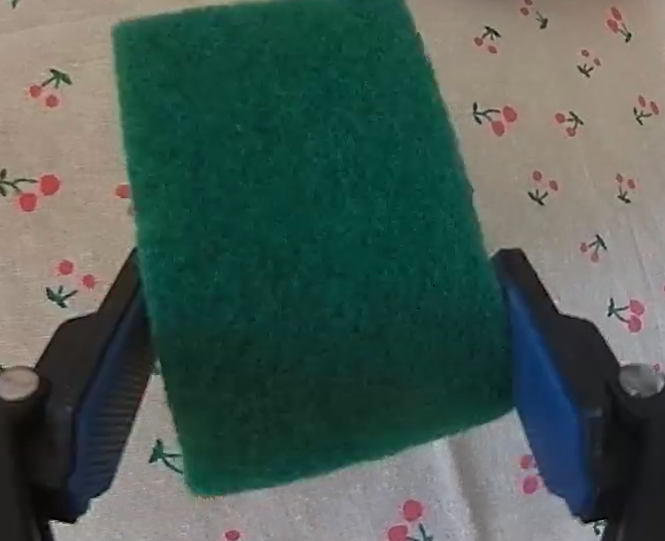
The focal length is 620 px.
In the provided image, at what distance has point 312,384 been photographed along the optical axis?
9.7 cm

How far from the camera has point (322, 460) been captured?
9.7 centimetres

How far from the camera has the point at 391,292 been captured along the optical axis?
0.333 ft

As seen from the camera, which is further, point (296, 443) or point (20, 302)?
point (20, 302)

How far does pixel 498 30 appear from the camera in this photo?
0.211 meters

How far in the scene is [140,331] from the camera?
10.0cm

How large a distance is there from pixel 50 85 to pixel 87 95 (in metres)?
0.012

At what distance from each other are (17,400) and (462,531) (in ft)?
0.456

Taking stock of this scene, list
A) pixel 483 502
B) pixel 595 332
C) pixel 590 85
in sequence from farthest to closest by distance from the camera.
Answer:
pixel 590 85
pixel 483 502
pixel 595 332

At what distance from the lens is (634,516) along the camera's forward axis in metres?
0.061

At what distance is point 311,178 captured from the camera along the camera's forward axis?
102 millimetres

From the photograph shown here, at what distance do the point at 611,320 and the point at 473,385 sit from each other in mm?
123

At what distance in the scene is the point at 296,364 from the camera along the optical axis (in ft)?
0.320

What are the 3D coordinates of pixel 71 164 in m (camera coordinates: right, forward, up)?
(-0.074, 0.162, 0.027)

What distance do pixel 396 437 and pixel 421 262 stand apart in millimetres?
30

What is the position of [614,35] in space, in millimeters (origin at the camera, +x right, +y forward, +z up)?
(121, 229, 93)

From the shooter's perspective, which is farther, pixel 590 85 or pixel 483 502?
pixel 590 85

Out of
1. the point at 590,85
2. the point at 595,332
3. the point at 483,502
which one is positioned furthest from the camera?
the point at 590,85

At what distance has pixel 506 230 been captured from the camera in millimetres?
196

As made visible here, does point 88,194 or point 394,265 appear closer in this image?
point 394,265

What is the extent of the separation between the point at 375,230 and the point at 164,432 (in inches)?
3.56

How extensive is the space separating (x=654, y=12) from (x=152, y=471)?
26.4 cm

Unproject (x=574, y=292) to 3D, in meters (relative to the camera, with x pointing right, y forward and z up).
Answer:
(0.081, 0.199, -0.010)
